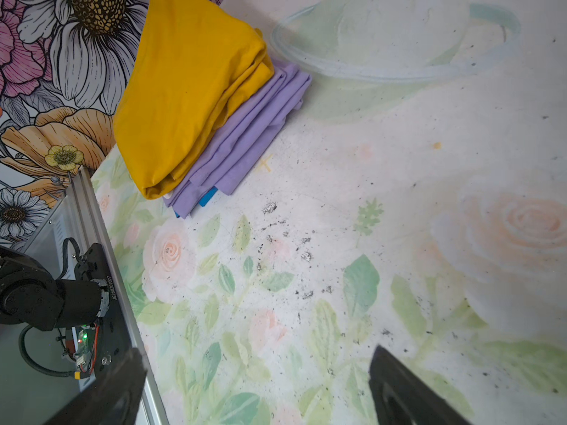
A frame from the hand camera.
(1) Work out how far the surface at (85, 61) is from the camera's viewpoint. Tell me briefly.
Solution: Close to 15.7 inches.
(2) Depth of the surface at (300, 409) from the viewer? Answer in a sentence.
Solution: The surface at (300, 409) sits about 8.3 inches away.
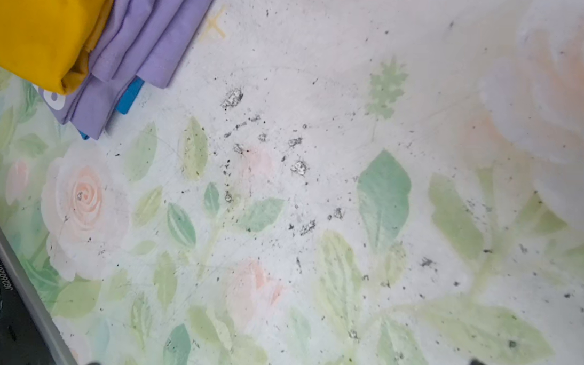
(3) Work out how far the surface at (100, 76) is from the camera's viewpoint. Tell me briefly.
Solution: Close to 10.1 inches.
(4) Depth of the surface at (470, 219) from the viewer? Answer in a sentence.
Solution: The surface at (470, 219) sits about 7.6 inches away.
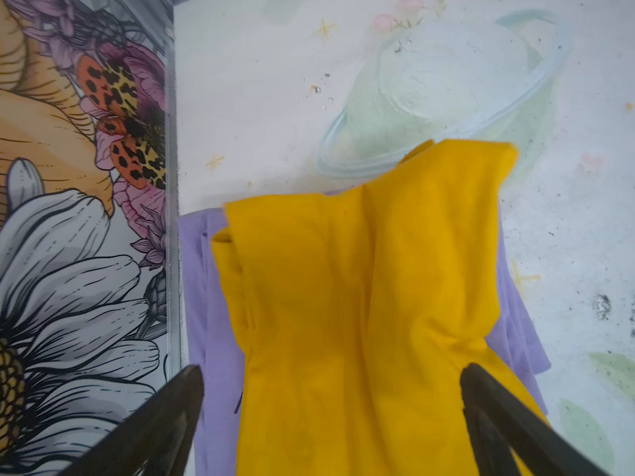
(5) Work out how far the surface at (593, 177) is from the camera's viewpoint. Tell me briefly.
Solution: Close to 8.4 inches.
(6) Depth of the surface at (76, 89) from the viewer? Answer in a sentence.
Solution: The surface at (76, 89) sits about 11.1 inches away.
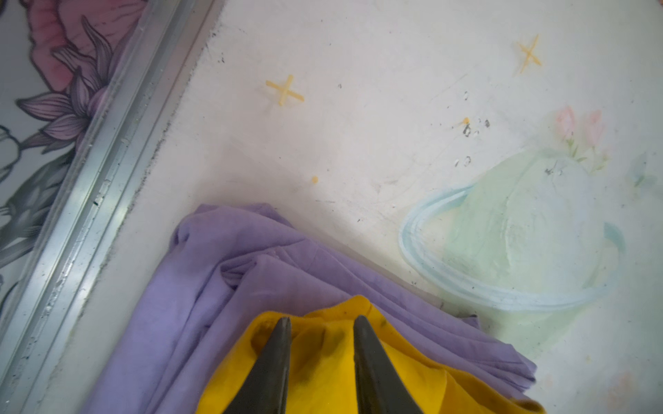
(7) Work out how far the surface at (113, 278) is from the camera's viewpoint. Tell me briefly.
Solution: Close to 5.2 inches.
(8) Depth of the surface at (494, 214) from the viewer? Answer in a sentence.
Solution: The surface at (494, 214) sits about 7.7 inches away.
